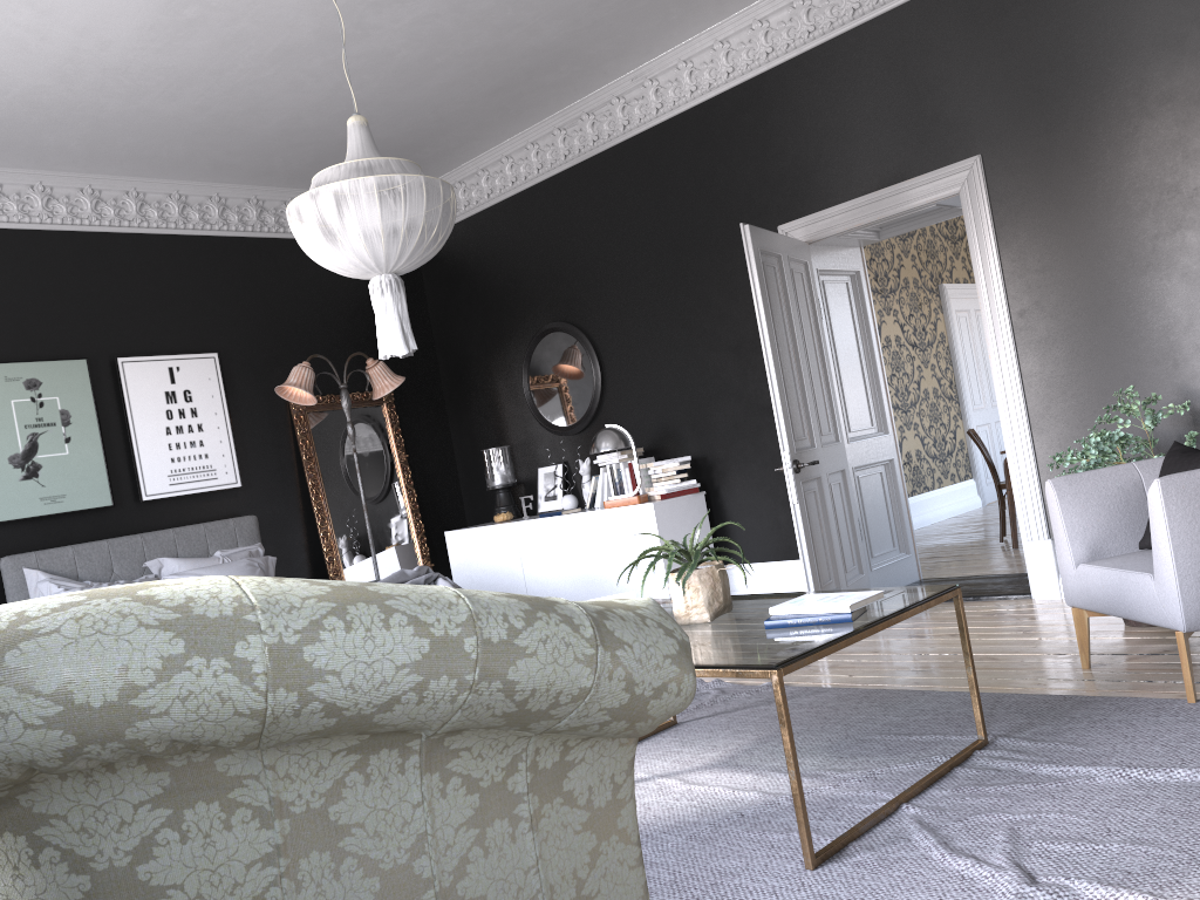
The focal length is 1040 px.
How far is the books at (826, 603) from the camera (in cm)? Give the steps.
Edge pixels: (770, 607), (878, 600)
Physical size ≈ 35.2 cm
Size in pixels = √((878 − 770)² + (607 − 600)²) = 108 px
Depth = focal length × physical size / size in pixels = 1040 × 35.2 / 108 = 339.0 cm
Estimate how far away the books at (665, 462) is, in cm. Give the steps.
Edge pixels: (638, 462), (691, 460)
Physical size ≈ 37.6 cm
Size in pixels = √((691 − 638)² + (462 − 460)²) = 53 px
Depth = focal length × physical size / size in pixels = 1040 × 37.6 / 53 = 737.8 cm
